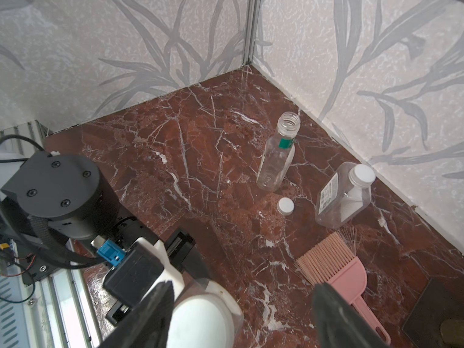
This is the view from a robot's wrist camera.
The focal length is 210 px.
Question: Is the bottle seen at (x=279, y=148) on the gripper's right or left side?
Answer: right

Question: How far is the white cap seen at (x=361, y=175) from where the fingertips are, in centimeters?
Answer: 36

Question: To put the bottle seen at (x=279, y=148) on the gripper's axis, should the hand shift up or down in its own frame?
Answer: down

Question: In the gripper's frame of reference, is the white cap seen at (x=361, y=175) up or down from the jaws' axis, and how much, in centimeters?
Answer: down: 8

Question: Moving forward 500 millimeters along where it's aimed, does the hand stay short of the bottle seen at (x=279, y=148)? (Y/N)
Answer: N.

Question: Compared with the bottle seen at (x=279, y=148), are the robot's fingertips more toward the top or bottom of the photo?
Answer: Bottom.

